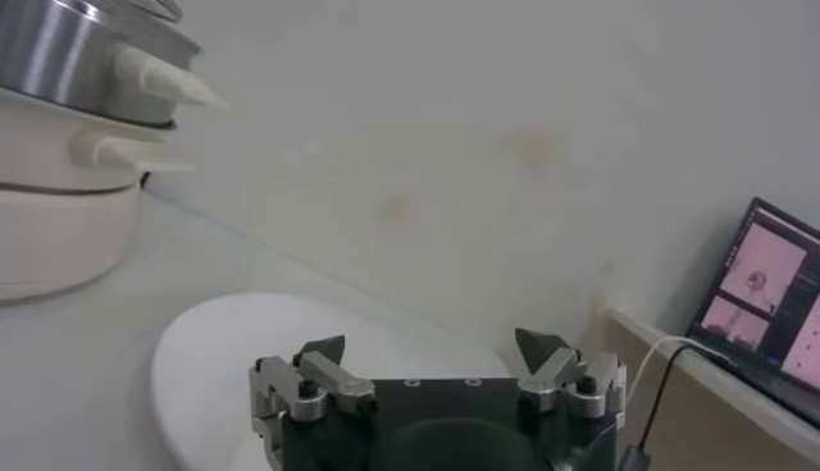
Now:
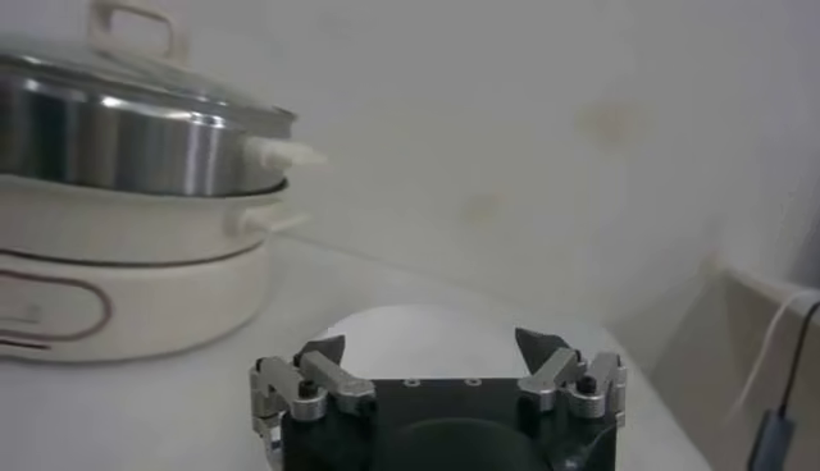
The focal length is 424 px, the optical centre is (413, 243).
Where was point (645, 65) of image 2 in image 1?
[569, 105]
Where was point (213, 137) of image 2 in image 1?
[80, 30]
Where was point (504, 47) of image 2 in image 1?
[444, 54]
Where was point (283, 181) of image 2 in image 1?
[169, 122]
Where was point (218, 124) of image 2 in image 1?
[90, 16]
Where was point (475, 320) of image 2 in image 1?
[370, 324]
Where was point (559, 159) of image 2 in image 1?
[479, 177]
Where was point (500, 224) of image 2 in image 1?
[411, 231]
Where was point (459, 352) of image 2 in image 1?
[346, 354]
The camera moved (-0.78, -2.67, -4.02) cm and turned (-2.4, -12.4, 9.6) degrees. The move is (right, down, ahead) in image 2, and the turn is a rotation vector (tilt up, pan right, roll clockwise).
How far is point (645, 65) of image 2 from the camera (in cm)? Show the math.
In image 1: (569, 105)
Lens distortion: small
Without the rotation = (569, 105) rotated by (2.4, 12.4, -9.6) degrees = (656, 33)
Parallax in y = 33 - 65 = -32 px
Pixels from centre = 33 - 243 = -210 px
Depth = (focal length * move down - pixels from centre * move ahead) / parallax = (424 * (-2.67) - (-210) * (-4.02)) / (-32) = (-1132.08 - 844.2) / (-32) = -1976.28 / (-32) = 61.8 cm
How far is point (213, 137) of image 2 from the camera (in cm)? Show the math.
In image 1: (80, 30)
Lens distortion: small
Without the rotation = (80, 30) rotated by (2.4, 12.4, -9.6) degrees = (177, 83)
Parallax in y = 83 - 137 = -54 px
Pixels from centre = 83 - 243 = -160 px
Depth = (focal length * move down - pixels from centre * move ahead) / parallax = (424 * (-2.67) - (-160) * (-4.02)) / (-54) = (-1132.08 - 643.2) / (-54) = -1775.28 / (-54) = 32.9 cm
